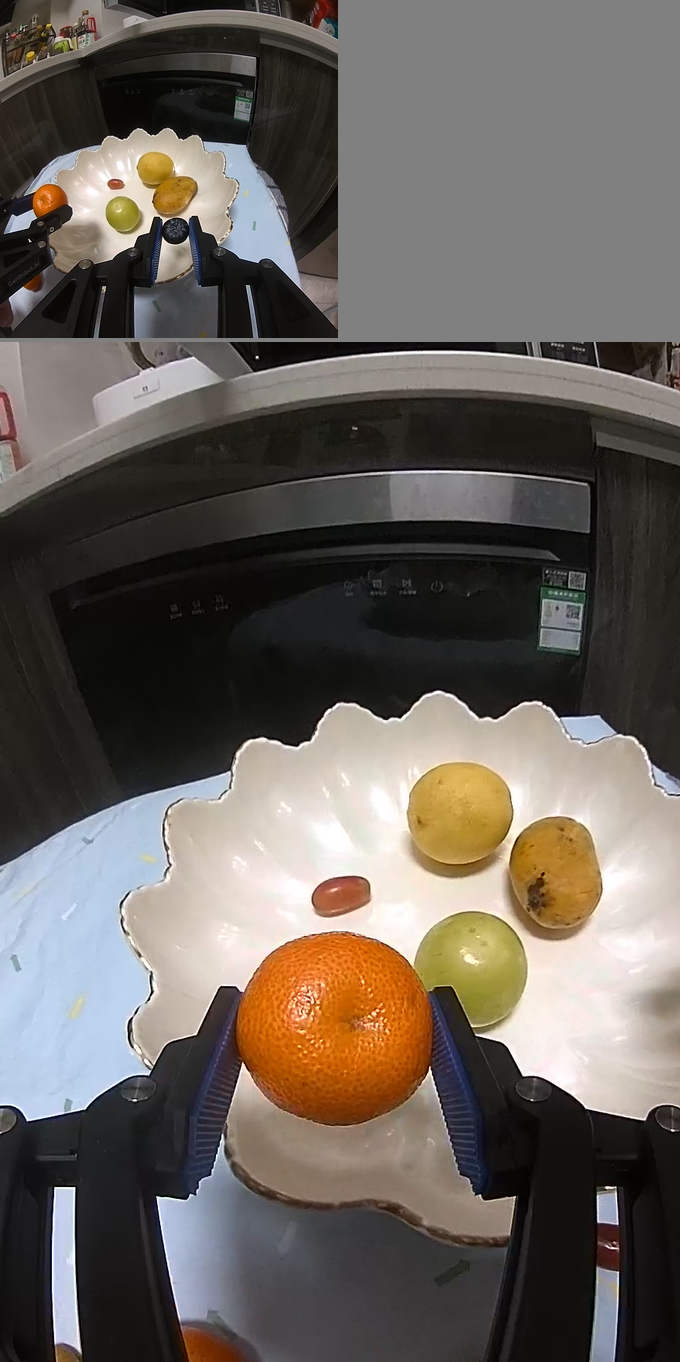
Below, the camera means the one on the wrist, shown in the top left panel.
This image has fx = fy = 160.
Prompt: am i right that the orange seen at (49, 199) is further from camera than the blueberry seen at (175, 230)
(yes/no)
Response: Yes.

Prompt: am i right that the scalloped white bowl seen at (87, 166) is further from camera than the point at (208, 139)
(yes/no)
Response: No.

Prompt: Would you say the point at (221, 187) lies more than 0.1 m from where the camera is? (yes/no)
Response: Yes.

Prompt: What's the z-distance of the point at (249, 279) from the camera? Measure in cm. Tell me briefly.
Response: The camera is separated from the point at (249, 279) by 5.8 cm.

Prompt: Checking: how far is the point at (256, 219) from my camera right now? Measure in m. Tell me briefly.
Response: The camera sees the point at (256, 219) at a depth of 0.202 m.

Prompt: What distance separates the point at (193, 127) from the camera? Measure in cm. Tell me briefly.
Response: Relative to the camera, the point at (193, 127) sits at a depth of 47.4 cm.

